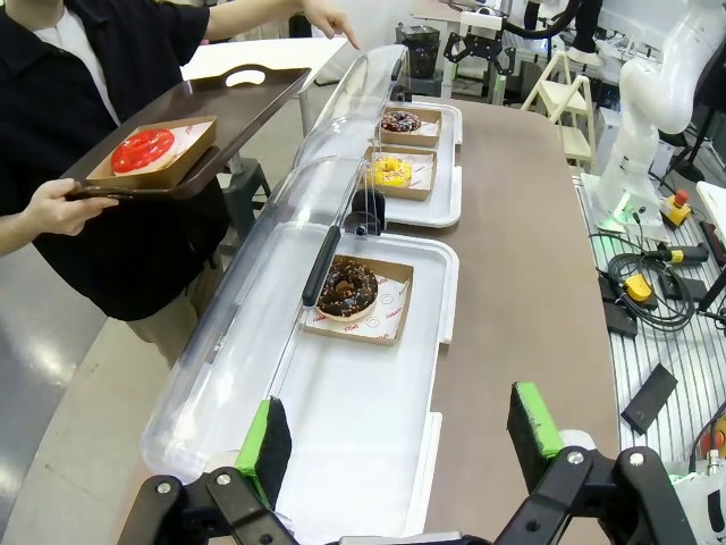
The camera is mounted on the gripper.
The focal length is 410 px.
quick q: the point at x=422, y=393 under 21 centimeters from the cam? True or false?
false
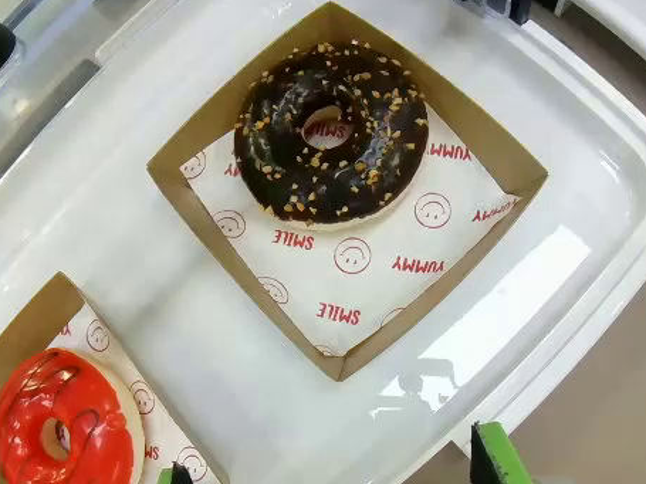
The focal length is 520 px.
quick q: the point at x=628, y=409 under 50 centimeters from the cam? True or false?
true
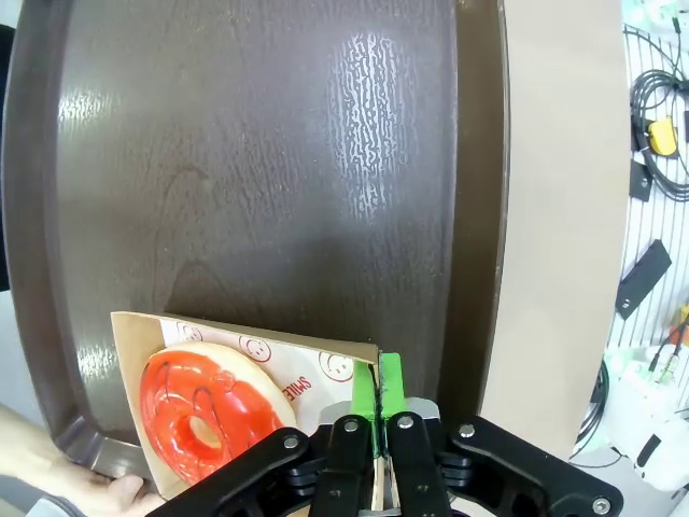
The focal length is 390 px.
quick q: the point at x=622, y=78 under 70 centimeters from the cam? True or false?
true
